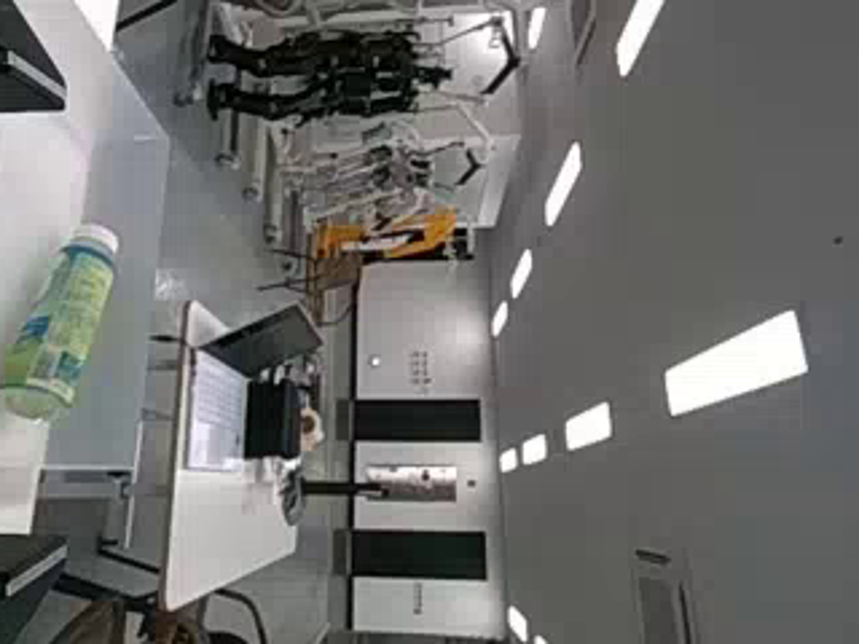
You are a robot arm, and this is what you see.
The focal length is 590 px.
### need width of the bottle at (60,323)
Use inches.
The bottle at (60,323): about 2.0 in.

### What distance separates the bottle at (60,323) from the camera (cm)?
Roughly 45.4 cm from the viewpoint.

